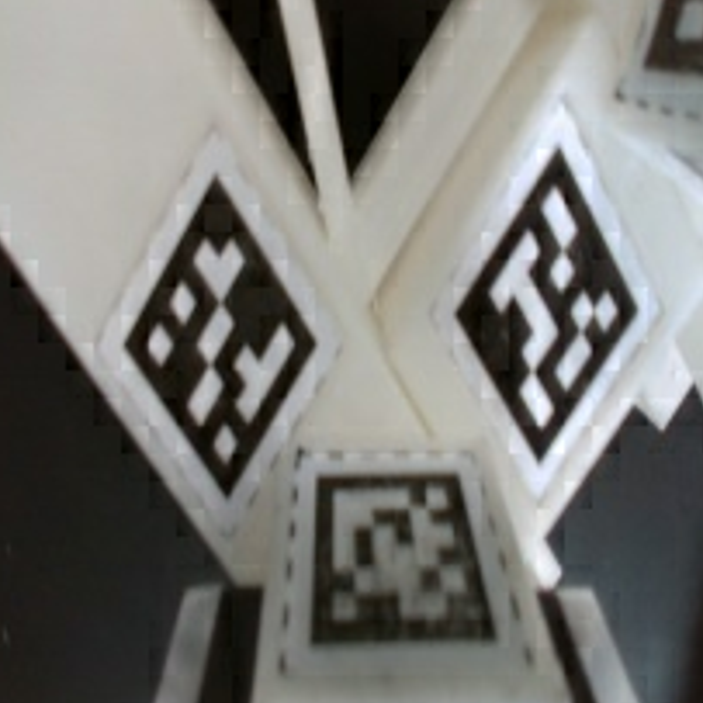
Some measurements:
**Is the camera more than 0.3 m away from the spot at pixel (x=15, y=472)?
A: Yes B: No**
B: No

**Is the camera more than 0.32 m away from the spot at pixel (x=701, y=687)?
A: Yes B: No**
B: No

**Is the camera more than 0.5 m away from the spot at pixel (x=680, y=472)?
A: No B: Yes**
A: No

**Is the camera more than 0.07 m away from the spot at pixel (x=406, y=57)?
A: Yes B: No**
A: Yes

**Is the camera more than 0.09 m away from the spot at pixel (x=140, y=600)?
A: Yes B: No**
A: Yes

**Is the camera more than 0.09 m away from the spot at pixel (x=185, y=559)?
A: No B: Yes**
B: Yes

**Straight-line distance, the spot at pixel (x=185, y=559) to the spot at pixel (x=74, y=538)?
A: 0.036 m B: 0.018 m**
A: 0.036 m

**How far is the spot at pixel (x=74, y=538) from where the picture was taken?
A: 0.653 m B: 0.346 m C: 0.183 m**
C: 0.183 m

